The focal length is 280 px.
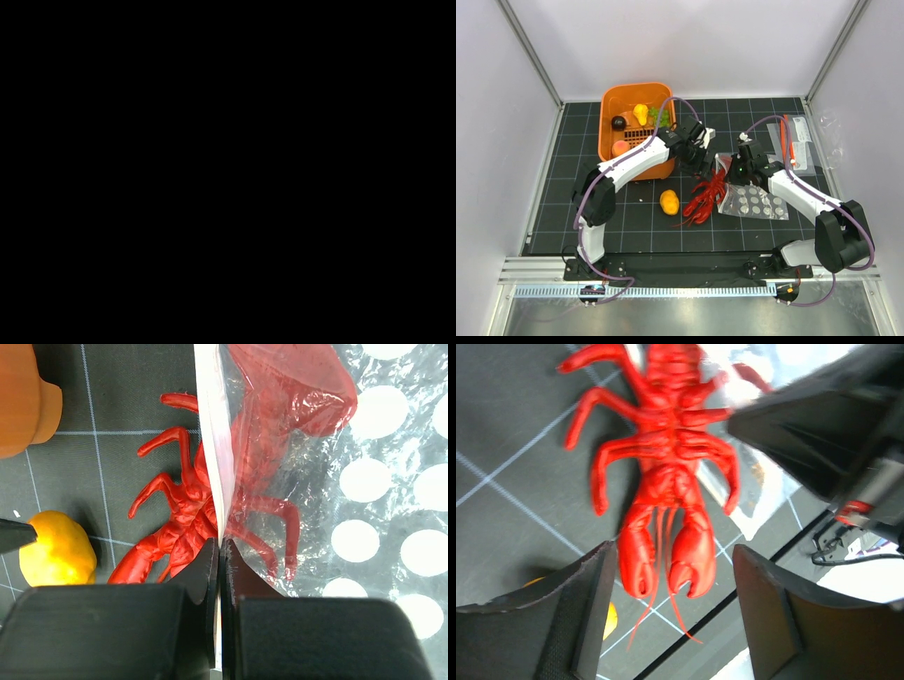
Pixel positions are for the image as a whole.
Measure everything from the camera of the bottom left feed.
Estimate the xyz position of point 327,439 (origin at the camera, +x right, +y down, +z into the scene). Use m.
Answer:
(0.066, -0.047, 0.175)

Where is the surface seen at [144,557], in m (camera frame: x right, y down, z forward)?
(-0.072, 0.042, 0.246)

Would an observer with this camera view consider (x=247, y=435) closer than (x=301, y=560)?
Yes

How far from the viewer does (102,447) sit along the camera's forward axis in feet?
0.826

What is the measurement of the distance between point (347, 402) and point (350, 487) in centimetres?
5.3

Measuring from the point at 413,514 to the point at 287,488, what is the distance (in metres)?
0.081

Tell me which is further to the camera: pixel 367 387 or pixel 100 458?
pixel 100 458

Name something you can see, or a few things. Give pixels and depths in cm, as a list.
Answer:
- lobster (182,512): 18.9 cm

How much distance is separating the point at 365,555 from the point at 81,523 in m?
0.273

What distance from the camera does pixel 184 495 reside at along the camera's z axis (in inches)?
7.37

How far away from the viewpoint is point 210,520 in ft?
0.577

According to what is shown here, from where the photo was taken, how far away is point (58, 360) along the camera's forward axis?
0.796ft

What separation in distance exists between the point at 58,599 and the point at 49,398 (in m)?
0.270

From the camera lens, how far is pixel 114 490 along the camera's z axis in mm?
261

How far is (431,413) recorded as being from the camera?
15.3 centimetres

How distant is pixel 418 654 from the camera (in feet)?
0.102

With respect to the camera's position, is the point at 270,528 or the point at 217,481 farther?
the point at 270,528

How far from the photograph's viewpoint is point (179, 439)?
0.200 m
